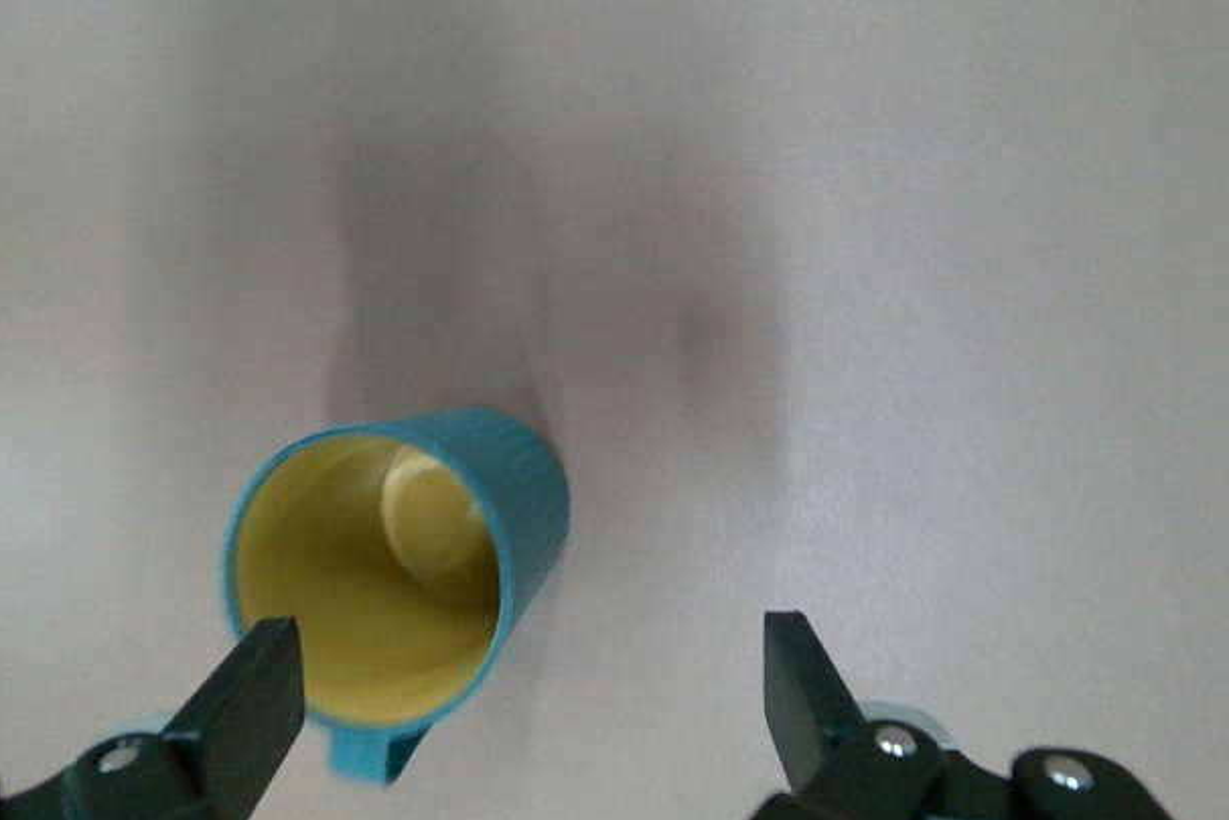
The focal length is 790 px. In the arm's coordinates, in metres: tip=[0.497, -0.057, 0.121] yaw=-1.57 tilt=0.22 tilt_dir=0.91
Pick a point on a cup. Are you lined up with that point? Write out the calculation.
Cup: at (520, 502)
Where the gripper would land: (612, 514)
Gap right in the image: about -0.020 m
Gap up in the image: about 0.014 m
Image right, in the arm's axes = (cos(yaw), sin(yaw)) = (cos(-1.57), sin(-1.57)) = (0.001, -1.000)
Image up, in the arm's axes = (-sin(yaw), cos(yaw)) = (1.000, 0.001)
Move = gap right * image right + gap up * image up = -0.020 * (0.001, -1.000) + 0.014 * (1.000, 0.001) = (0.014, 0.020) m
New position = tip + move = (0.497, -0.057) + (0.014, 0.020) = (0.511, -0.037) m
Length of the move = sqrt(0.014^2 + 0.020^2) = 0.024 m
Lined up (within 0.02 m)? 0.024 >= 0.02, so no
